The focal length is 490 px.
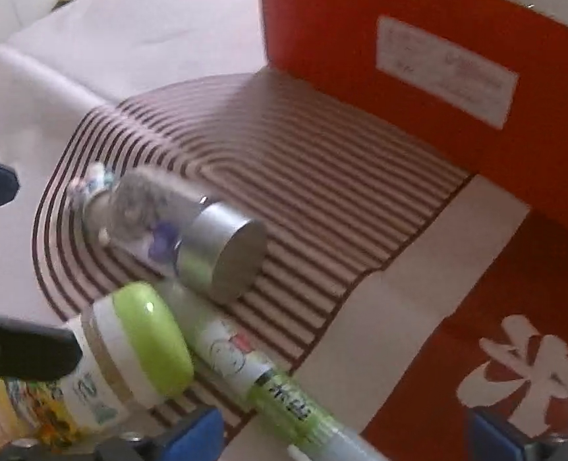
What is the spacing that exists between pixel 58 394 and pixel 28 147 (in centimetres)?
22.0

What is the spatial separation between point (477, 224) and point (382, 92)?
97 mm

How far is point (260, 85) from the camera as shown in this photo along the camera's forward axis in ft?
1.072

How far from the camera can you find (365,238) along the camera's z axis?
231mm

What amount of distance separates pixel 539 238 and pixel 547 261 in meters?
0.015

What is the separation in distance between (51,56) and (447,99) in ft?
1.159

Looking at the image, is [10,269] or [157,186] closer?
[157,186]

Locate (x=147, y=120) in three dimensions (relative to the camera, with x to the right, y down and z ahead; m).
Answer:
(-0.090, -0.074, 0.309)

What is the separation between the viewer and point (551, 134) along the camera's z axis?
20.2 cm

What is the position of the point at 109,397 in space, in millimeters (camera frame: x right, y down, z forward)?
(-62, 56, 156)

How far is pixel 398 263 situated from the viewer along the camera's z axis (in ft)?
0.726

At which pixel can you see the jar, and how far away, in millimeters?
[127, 361], 158 millimeters

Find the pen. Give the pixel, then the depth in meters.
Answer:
(305, 410), 0.164 meters

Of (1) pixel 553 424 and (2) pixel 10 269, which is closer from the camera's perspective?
(1) pixel 553 424

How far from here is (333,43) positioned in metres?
0.279

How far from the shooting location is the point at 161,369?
16.3 cm

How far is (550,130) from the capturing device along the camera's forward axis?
201 mm

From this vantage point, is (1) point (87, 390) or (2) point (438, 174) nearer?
(1) point (87, 390)

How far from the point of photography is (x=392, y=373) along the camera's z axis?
7.16 inches
